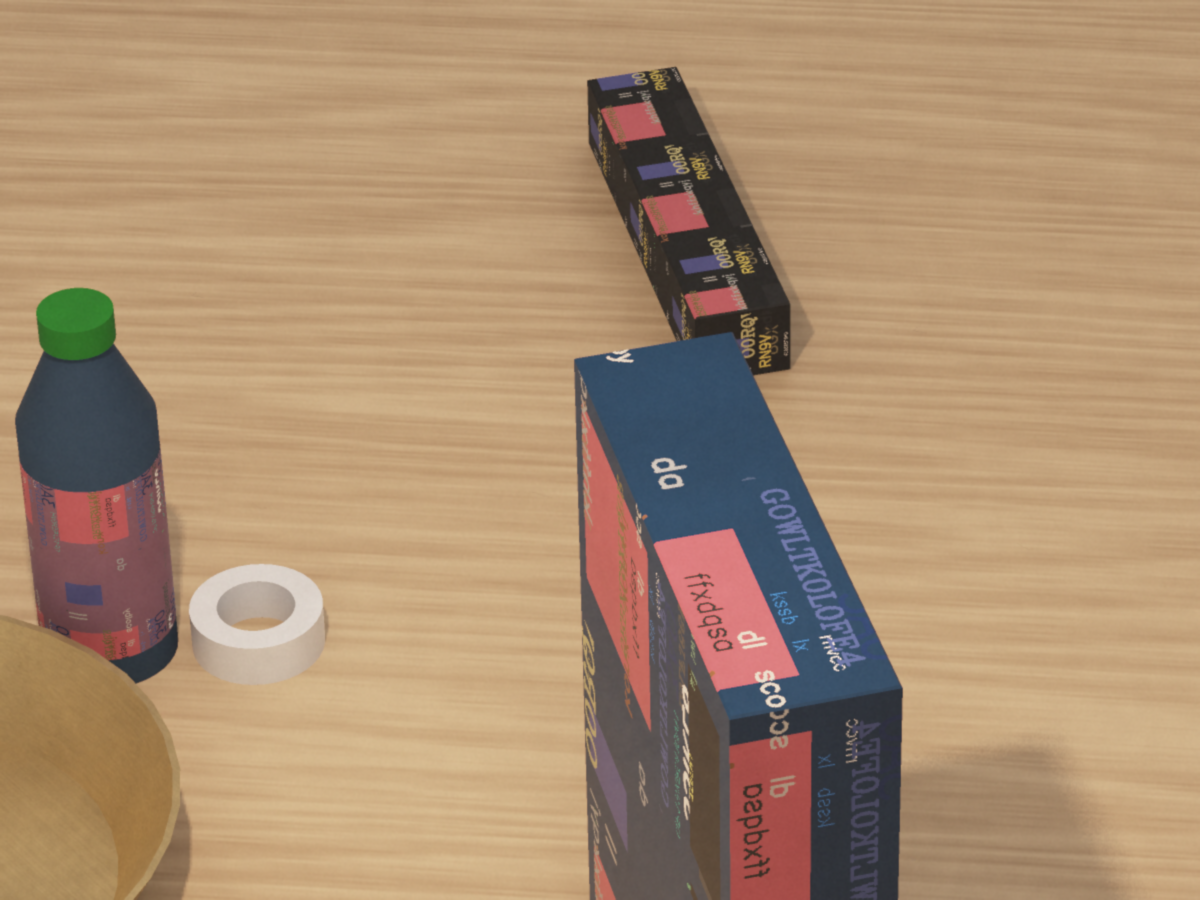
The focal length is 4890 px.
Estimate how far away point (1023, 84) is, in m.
2.31
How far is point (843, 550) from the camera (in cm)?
203.3
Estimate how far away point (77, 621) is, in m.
1.95
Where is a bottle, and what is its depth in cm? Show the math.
Pixel: (95, 491)
Edges: (23, 494), (163, 479)
Apparent span = √((163 − 23)² + (494 − 479)²) = 141 px
Actual span ≈ 5.5 cm
Distance = focal length × actual span / apparent span = 4890 × 5.5 / 141 = 190.7 cm
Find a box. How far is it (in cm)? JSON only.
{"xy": [687, 216], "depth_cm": 216.6}
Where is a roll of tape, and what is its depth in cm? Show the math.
Pixel: (260, 647)
Edges: (191, 629), (323, 619)
Apparent span = √((323 − 191)² + (629 − 619)²) = 132 px
Actual span ≈ 5.3 cm
Distance = focal length × actual span / apparent span = 4890 × 5.3 / 132 = 196.3 cm
